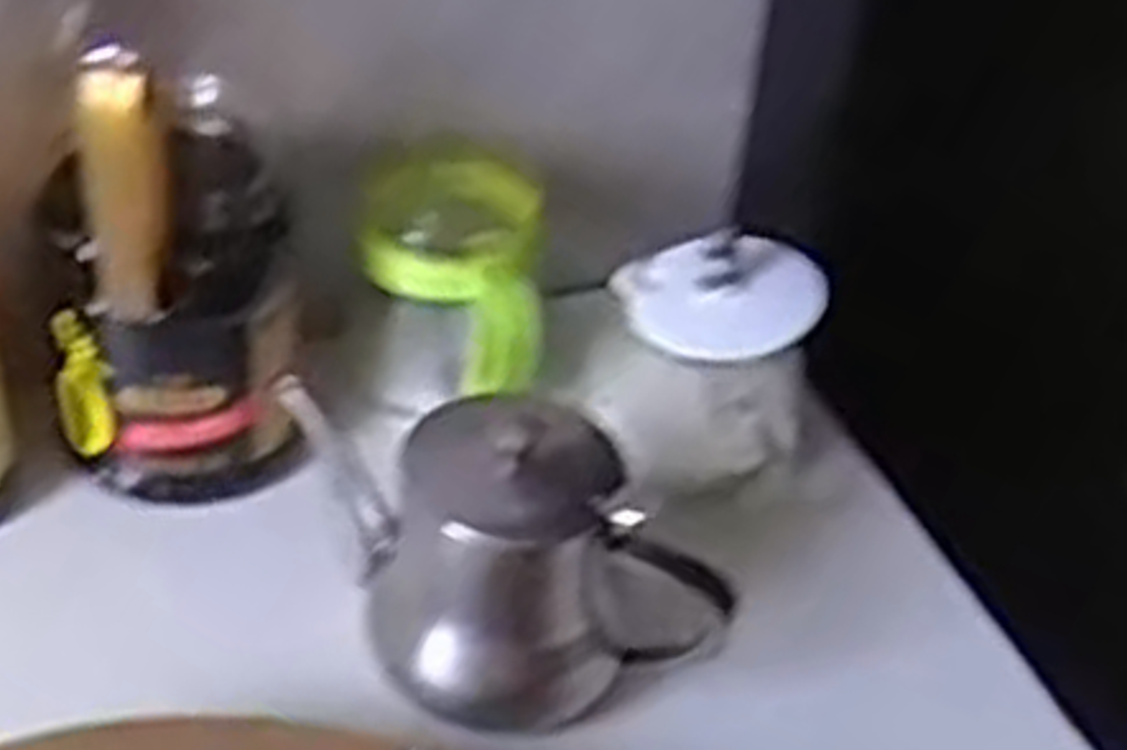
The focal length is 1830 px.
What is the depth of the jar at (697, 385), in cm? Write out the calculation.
Edges: (697, 238), (697, 496)
True size ≈ 11.2 cm
Apparent size = 496 − 238 = 258 px
Depth = focal length × true size / apparent size = 1830 × 11.2 / 258 = 79.4 cm
